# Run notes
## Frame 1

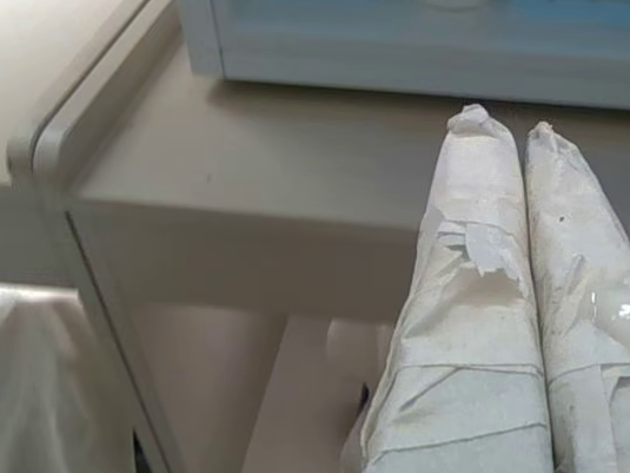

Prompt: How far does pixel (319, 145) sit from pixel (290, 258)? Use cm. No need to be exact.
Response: Roughly 8 centimetres.

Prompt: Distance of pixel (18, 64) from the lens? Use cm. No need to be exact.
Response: 59 centimetres.

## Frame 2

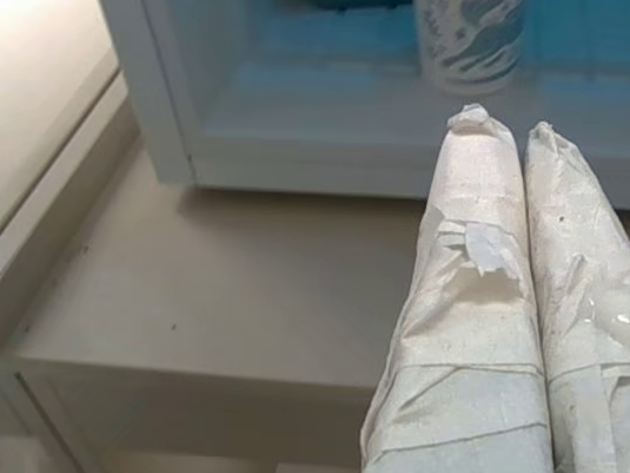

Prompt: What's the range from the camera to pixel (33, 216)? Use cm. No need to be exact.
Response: Depth: 43 centimetres.

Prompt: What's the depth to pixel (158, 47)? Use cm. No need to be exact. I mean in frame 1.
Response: Roughly 58 centimetres.

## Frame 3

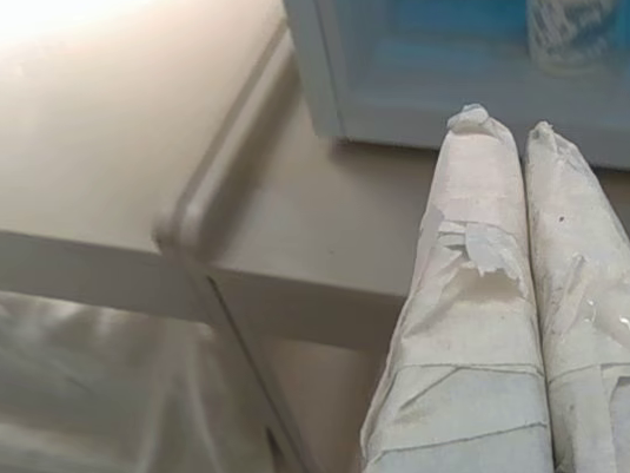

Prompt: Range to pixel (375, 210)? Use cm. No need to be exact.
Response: Somewhere near 52 centimetres.

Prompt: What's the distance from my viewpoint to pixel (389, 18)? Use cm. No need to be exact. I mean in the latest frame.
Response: About 55 centimetres.

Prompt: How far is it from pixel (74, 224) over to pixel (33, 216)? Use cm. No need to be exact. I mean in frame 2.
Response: My estimate is 3 centimetres.

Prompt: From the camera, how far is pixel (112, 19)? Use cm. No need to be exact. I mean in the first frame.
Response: 58 centimetres.

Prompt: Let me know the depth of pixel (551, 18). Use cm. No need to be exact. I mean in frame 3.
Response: Approximately 45 centimetres.

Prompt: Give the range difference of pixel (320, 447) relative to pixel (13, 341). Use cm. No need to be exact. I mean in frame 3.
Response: Roughly -19 centimetres.

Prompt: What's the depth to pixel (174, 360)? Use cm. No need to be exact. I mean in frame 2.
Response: Looks like 38 centimetres.

